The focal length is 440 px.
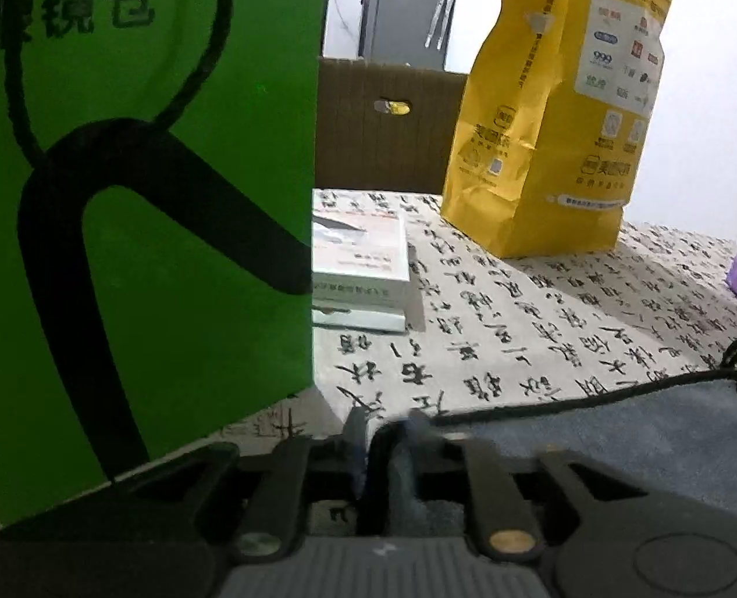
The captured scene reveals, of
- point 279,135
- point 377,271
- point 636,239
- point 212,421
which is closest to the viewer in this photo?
point 279,135

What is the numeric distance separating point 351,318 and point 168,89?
0.584 feet

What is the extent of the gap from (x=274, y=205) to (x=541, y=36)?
0.31m

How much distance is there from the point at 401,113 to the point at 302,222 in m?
0.94

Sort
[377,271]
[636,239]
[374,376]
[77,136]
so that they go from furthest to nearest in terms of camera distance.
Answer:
1. [636,239]
2. [377,271]
3. [374,376]
4. [77,136]

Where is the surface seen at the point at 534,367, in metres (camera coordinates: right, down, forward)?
(0.097, 0.040, 0.241)

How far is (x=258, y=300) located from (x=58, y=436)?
0.320ft

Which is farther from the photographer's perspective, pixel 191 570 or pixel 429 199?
pixel 429 199

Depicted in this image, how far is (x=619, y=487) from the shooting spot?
70 mm

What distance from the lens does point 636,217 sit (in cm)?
105.0

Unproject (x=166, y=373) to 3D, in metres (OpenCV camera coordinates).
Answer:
(-0.077, 0.028, 0.151)

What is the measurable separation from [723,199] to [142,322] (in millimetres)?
1102

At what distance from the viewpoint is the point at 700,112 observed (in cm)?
76.2

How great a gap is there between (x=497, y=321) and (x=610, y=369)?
0.273 feet

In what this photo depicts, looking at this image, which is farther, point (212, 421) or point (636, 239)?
point (636, 239)

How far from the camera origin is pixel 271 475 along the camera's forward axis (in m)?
0.08

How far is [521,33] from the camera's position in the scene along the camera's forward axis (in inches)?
12.35

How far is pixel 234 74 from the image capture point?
119 millimetres

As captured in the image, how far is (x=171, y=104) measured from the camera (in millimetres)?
110

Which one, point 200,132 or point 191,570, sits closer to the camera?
point 191,570

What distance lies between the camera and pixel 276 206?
15.6cm

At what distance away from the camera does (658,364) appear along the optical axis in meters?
0.25

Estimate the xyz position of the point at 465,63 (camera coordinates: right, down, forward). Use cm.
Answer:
(56.3, -141.8, 228.7)
